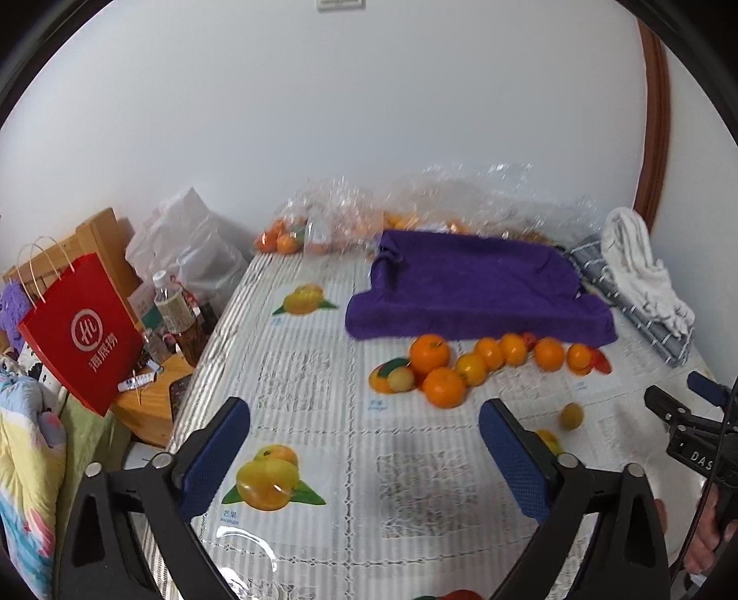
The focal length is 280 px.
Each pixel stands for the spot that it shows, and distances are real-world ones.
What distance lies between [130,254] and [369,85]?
53.7 cm

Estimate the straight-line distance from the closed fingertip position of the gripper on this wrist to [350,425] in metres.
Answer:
0.129

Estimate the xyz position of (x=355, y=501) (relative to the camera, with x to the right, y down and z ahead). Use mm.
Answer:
(-7, 142, 189)

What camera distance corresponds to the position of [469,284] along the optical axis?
397 mm

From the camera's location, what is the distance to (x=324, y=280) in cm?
41.3

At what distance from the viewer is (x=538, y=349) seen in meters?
0.279

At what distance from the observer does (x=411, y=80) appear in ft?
1.244

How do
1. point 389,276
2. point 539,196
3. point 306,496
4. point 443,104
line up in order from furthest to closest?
1. point 539,196
2. point 443,104
3. point 389,276
4. point 306,496

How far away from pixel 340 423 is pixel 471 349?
0.169 meters

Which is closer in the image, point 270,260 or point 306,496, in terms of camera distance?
point 306,496

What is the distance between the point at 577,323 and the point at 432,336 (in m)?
0.211

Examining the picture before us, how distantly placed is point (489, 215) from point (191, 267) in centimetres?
57.4

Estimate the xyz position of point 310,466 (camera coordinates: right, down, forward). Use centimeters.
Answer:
(-4.6, 12.2, 21.2)

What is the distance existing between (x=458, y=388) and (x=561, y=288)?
29.5 cm

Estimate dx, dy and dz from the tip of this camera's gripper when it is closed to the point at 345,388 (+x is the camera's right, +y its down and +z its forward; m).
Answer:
(-0.019, 0.033, 0.144)

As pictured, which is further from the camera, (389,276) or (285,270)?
(285,270)

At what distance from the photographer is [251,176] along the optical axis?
1.675ft

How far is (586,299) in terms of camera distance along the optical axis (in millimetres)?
336

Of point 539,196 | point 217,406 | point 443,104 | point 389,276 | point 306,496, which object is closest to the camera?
point 306,496

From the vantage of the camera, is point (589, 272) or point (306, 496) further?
point (589, 272)

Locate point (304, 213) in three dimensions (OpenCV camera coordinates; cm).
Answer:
(-10.1, -17.9, 44.4)

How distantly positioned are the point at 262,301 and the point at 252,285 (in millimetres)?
50

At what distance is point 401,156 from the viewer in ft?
1.584

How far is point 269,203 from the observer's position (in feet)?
1.812

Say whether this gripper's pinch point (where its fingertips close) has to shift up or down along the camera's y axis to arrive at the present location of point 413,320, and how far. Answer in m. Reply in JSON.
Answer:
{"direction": "up", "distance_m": 0.035}

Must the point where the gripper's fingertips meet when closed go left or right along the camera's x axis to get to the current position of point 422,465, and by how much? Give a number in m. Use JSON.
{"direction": "right", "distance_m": 0.048}

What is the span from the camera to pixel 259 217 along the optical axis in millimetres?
573
